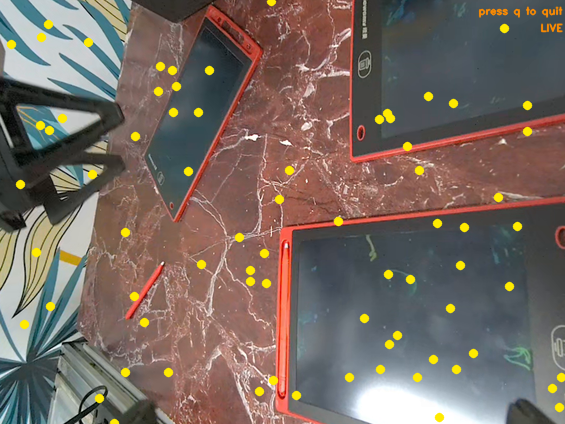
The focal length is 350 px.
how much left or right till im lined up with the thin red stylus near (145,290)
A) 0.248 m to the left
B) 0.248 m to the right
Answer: A
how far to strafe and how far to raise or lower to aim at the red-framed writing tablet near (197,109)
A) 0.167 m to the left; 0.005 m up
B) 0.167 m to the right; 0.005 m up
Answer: A
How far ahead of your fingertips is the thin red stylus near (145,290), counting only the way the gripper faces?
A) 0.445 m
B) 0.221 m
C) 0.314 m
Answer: C
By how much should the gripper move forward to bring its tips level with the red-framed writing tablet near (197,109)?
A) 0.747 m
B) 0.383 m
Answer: B
